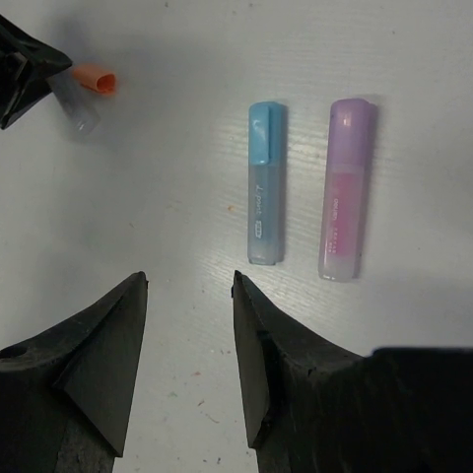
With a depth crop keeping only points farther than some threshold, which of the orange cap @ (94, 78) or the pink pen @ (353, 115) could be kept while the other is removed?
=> the orange cap
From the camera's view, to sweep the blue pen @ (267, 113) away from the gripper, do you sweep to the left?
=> no
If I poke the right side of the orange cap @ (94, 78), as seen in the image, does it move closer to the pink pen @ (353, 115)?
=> no
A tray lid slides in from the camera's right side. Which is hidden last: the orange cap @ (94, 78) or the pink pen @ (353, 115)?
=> the orange cap
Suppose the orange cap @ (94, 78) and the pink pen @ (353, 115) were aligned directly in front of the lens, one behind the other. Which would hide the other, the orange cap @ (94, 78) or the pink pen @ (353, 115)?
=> the pink pen
